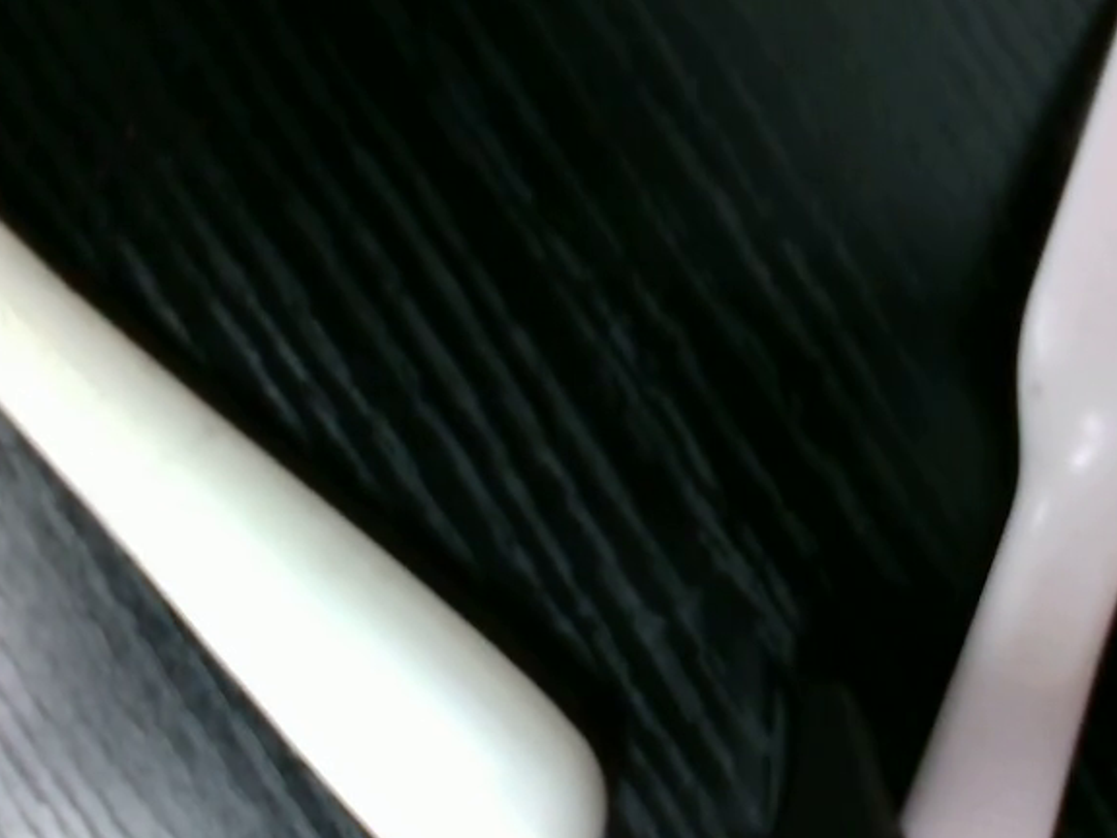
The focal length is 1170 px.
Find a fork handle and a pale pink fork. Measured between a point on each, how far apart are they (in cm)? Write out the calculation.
Fork handle: pixel (421, 726), depth ≈ 11.9 cm
Pale pink fork: pixel (1116, 357), depth ≈ 11.0 cm
Difference in the image plane ≈ 7.5 cm
Depth difference = 11.9 - 11.0 = 0.9 cm
Total distance = sqrt(difference in the image plane^2 + depth difference^2) = sqrt(7.5^2 + 0.9^2) = 7.6 cm
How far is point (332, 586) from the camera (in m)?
0.118
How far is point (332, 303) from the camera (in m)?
0.121
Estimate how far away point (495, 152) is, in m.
0.120
